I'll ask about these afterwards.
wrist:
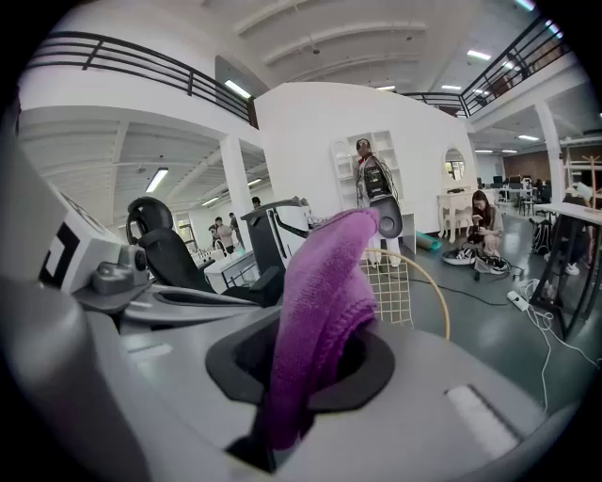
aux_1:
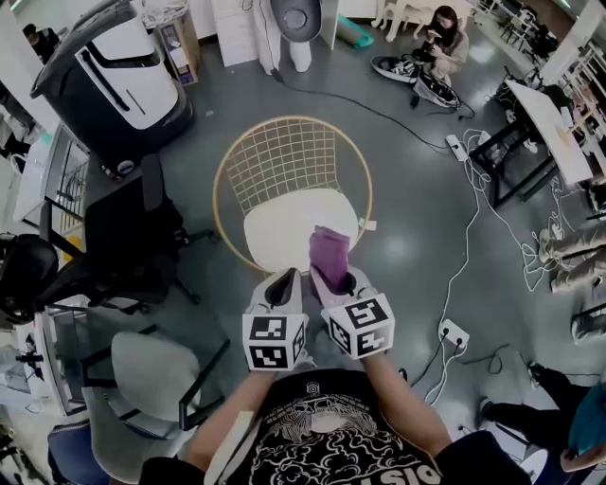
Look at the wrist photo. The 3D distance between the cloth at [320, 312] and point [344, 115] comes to 2.76 metres.
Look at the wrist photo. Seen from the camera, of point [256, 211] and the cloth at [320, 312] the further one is point [256, 211].
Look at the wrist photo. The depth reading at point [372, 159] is 1.28 metres.
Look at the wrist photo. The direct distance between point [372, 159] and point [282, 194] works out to 1.70 metres.
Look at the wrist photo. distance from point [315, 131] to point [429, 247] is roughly 2.52 metres
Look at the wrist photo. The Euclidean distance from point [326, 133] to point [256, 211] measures 1.79 metres.
